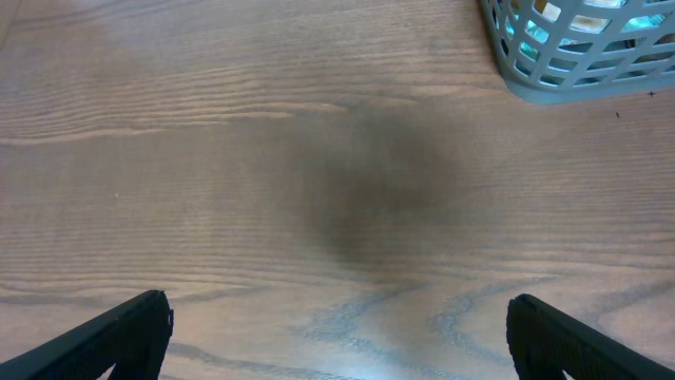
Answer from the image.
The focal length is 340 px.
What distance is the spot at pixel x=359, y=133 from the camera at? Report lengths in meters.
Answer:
0.357 m
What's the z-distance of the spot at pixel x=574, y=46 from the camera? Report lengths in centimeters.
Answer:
28.1 cm
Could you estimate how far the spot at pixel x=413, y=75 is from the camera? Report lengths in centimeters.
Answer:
36.9 cm
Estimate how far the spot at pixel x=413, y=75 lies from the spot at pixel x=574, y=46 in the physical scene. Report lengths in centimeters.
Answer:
14.5 cm
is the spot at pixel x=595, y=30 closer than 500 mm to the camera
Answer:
Yes
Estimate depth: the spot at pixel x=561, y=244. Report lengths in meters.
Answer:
0.291 m
